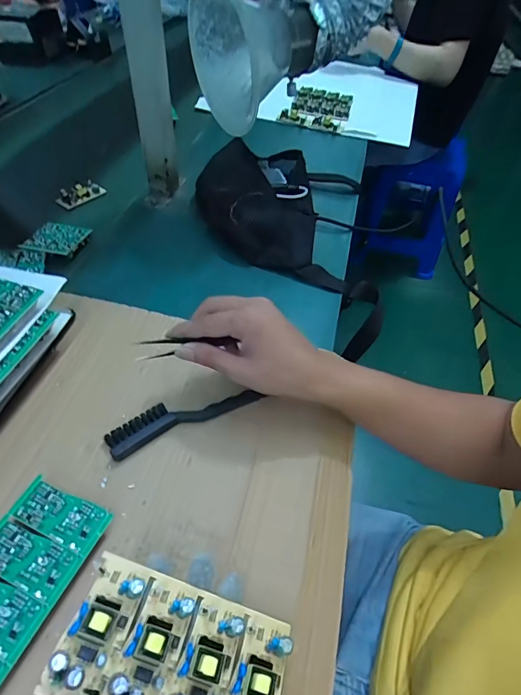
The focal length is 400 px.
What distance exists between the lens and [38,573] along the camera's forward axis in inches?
11.29

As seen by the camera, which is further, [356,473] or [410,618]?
[356,473]

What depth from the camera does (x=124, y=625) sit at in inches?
9.46

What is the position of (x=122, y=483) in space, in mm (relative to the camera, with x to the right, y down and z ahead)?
(-120, 118, 346)

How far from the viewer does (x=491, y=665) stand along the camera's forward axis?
27.6 cm

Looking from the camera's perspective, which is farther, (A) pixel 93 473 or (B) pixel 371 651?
(B) pixel 371 651

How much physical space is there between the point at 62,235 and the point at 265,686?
0.552 metres

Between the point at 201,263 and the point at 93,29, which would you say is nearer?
the point at 201,263

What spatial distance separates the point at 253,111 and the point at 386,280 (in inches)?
46.51

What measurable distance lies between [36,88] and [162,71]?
55.7cm

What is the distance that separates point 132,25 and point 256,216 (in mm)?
257

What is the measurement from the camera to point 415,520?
1.853ft

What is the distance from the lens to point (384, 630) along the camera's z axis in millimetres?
410

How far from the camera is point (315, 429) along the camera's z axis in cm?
39.4

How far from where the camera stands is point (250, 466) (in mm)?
359

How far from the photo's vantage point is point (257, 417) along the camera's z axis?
0.392m

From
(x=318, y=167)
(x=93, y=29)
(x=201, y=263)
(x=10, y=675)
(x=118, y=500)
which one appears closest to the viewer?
(x=10, y=675)

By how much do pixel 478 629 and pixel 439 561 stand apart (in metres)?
0.145

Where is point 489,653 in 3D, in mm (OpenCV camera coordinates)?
(161, 215, 280)

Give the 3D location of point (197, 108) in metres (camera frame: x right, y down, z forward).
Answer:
(-0.130, -0.495, 0.825)

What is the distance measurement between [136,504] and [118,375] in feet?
0.468

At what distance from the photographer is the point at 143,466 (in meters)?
0.355

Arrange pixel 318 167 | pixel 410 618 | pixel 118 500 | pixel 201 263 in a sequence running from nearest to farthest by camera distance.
pixel 118 500
pixel 410 618
pixel 201 263
pixel 318 167
